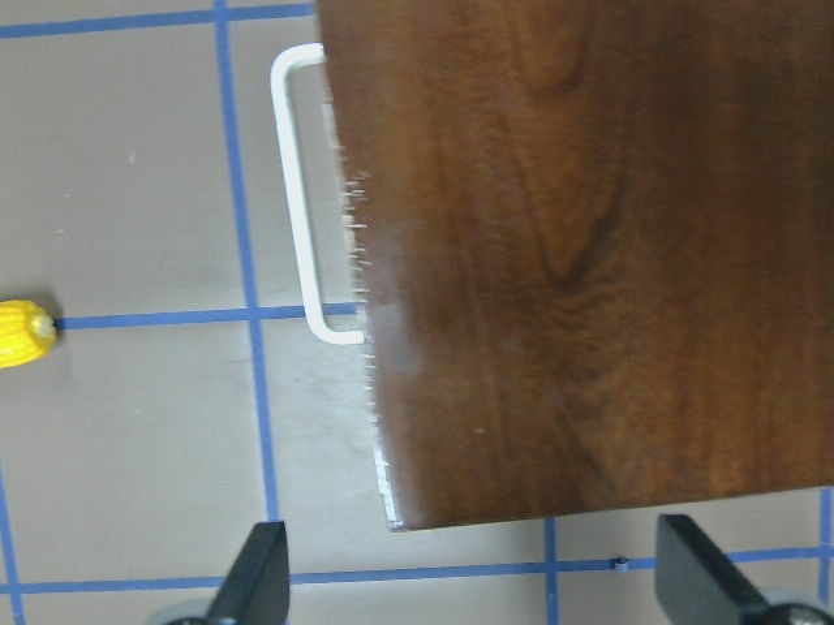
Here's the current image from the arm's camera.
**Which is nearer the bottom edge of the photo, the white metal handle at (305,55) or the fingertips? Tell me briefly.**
The fingertips are closer to the bottom edge than the white metal handle at (305,55).

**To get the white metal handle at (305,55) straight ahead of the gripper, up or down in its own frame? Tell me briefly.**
It's up in the gripper's frame.

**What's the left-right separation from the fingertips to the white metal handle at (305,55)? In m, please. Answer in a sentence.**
Measured left/right from the fingertips, the white metal handle at (305,55) sits 0.077 metres to the left.

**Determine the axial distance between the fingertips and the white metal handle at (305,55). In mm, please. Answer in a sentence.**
Ignoring sideways offset, the white metal handle at (305,55) is ahead of the fingertips along the tool axis by 192 millimetres.

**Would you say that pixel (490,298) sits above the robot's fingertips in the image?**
Yes.

